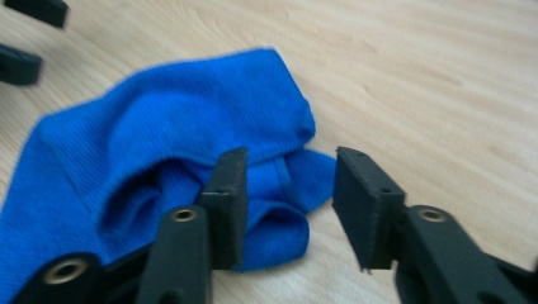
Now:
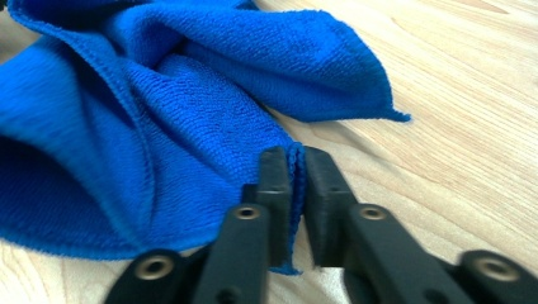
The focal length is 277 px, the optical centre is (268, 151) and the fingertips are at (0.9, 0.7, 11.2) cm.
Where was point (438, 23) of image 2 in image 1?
[405, 92]
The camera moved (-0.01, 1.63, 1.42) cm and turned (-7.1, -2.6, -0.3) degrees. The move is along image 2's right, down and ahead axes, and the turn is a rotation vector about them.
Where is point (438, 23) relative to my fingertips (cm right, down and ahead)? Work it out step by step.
Same point in image 1: (405, 92)
Lens distortion: small
Without the rotation = (405, 92) rotated by (7.1, 2.6, 0.3) degrees = (427, 54)
Parallax in y = 54 − 23 = 31 px
Pixels from centre = 54 − 151 = -97 px
Depth = (focal length × move down − pixels from centre × move ahead) / parallax = (277 × 1.63 − (-97) × 1.42) / 31 = (451.51 − (-137.74)) / 31 = 589.25 / 31 = 19.0 cm
Right of the camera ≈ 11.8 cm
Down from the camera ≈ -8.9 cm
Offset = (right, down, depth) − fingertips = (11.8, -8.9, 19.0) − (0.9, 0.7, 11.2) = (10.9, -9.6, 7.8) cm
Would closing now pinch that exact spot? no
